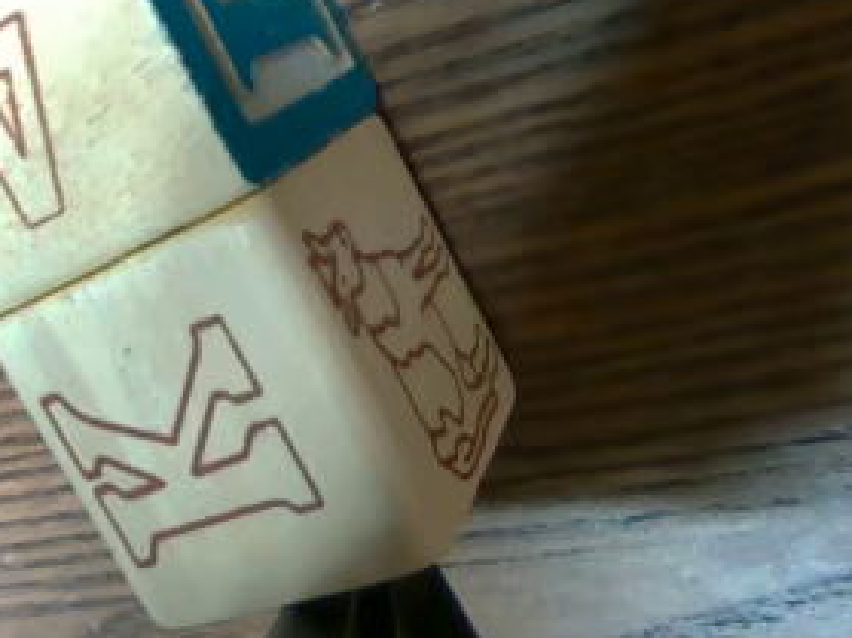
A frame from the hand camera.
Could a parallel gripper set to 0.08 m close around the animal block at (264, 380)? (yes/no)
Yes
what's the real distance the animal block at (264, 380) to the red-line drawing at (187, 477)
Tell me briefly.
Close to 0.012 m.
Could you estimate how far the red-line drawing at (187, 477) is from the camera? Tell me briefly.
Looks like 0.077 m.
